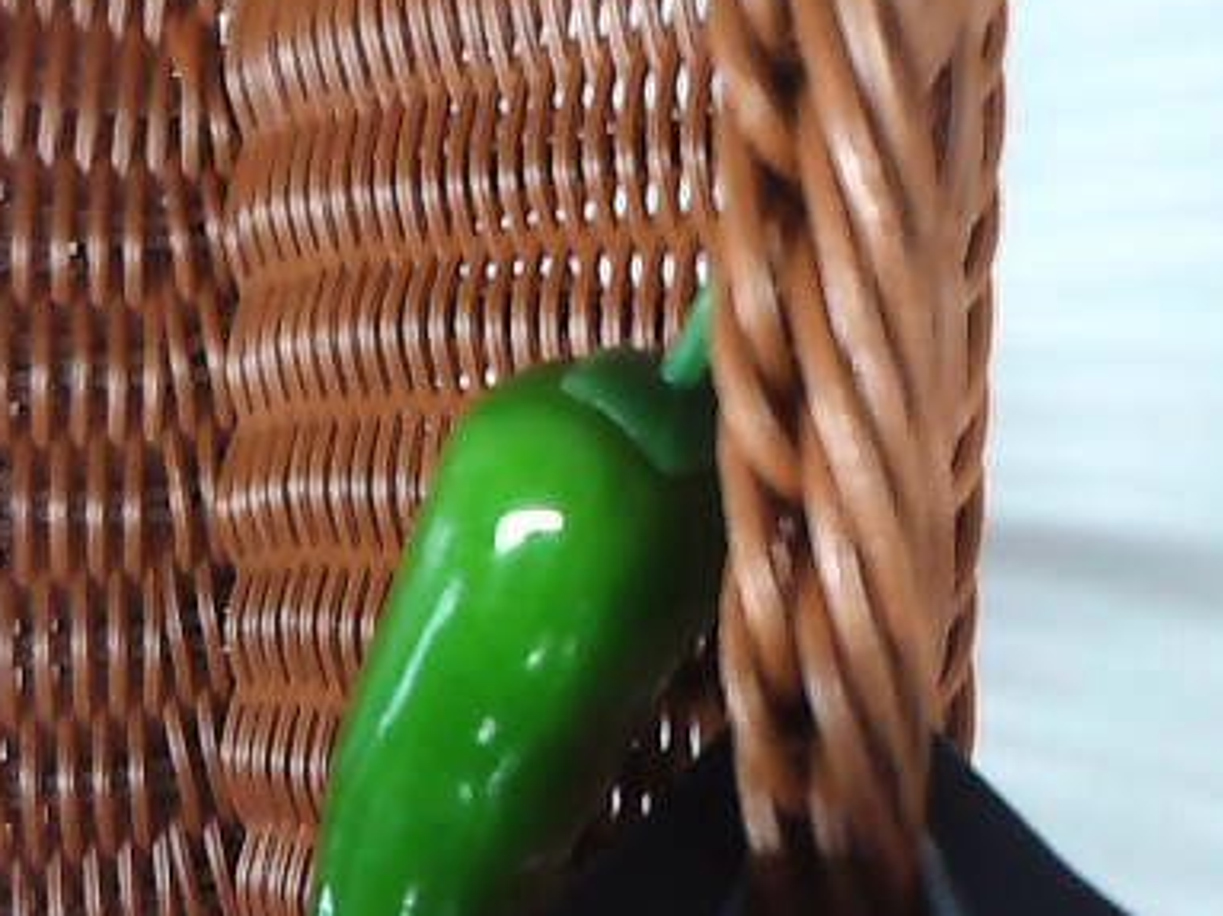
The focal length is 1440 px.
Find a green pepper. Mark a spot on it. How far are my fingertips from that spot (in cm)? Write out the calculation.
Where the fingertips would meet: pixel (825, 739), depth ≈ 13.4 cm
Green pepper: pixel (499, 675), depth ≈ 14.1 cm
Ahead = object depth − fingertip depth = 14.1 − 13.4 = 0.7 cm
Right of the fingertips ≈ -3.2 cm
Down from the fingertips ≈ -0.5 cm
Distance = √(ahead² + right² + down²) = √(0.7² + (-3.2)² + (-0.5)²) = 3.3 cm
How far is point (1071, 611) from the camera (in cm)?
27.0
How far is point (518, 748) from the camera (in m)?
0.14
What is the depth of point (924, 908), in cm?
9.7
